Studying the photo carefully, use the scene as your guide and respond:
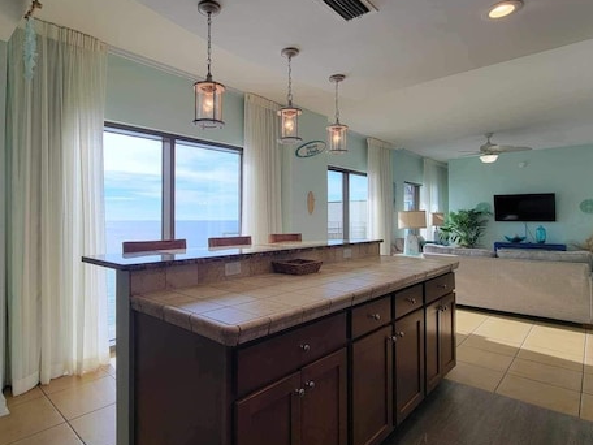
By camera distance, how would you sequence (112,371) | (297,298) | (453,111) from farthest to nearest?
(453,111)
(112,371)
(297,298)

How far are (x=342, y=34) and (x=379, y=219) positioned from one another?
198 inches

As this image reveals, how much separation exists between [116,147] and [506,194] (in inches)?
347

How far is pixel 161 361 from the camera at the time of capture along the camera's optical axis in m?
1.38

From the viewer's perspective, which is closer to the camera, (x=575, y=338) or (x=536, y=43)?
(x=536, y=43)

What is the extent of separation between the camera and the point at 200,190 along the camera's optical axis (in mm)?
3985

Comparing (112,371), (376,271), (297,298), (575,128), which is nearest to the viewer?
(297,298)

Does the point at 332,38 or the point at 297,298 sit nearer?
the point at 297,298

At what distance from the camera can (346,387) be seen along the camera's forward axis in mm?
1670

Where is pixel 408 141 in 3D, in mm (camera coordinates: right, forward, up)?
(2180, 7180, 1635)

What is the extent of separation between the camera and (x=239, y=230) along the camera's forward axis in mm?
4364

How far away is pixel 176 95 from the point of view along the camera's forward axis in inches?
141

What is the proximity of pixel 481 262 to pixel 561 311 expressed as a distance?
945 mm

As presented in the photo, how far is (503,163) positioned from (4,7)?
32.0 ft

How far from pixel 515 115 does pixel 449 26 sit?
390 cm

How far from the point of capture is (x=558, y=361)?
3515 mm

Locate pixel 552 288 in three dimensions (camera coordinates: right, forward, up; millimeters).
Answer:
(2978, 4514, -765)

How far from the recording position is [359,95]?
362 cm

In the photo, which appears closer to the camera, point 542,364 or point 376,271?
point 376,271

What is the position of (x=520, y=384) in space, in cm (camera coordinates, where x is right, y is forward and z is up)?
(175, 303, -128)

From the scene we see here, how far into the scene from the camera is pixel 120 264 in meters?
1.46

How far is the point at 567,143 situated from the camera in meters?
8.00

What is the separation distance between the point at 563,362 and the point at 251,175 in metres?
3.61
